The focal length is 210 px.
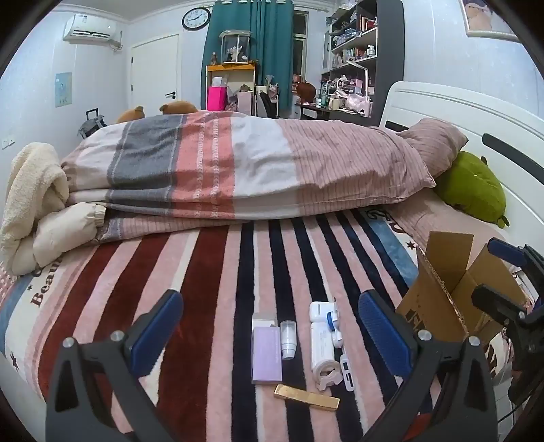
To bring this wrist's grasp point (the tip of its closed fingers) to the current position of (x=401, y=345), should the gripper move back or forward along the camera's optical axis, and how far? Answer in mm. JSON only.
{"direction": "back", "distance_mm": 72}

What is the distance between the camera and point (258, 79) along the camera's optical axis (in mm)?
2181

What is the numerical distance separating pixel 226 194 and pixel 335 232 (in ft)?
0.98

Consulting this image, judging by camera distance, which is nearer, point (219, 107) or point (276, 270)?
point (276, 270)

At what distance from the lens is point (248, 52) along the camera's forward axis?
1.90m

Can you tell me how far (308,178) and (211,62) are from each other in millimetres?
2575

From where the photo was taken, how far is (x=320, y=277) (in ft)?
1.33

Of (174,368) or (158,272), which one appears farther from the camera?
(158,272)

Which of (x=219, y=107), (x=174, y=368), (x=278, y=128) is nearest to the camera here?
(x=174, y=368)

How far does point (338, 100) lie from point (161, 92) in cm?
246.9

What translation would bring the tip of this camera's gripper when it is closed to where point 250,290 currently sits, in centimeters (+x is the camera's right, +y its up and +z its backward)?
(-3.8, -7.6, -23.9)

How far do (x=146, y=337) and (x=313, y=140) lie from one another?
620 millimetres

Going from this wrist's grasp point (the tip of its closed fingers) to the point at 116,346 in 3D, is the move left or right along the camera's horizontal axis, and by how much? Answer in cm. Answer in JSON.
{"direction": "left", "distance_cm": 5.6}

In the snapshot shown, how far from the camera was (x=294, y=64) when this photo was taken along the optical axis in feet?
7.17

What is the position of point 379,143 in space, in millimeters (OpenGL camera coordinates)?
(326, 259, -527)

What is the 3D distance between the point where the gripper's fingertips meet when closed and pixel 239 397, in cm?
20.7

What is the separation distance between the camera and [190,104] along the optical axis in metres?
0.60

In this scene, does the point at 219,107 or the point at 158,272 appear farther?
the point at 219,107

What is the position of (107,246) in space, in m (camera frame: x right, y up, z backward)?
(-0.421, -0.042, -0.414)

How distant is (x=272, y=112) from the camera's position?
1.89 m

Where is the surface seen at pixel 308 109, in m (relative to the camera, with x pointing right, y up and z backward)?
(0.368, 1.177, -1.765)

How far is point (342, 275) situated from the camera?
0.41 meters

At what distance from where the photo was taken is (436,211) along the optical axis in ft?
1.66

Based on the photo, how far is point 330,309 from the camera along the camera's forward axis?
32.5cm

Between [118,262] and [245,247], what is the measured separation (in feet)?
1.01

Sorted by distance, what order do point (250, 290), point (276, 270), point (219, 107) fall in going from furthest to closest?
1. point (219, 107)
2. point (276, 270)
3. point (250, 290)

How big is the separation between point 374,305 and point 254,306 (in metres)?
0.28
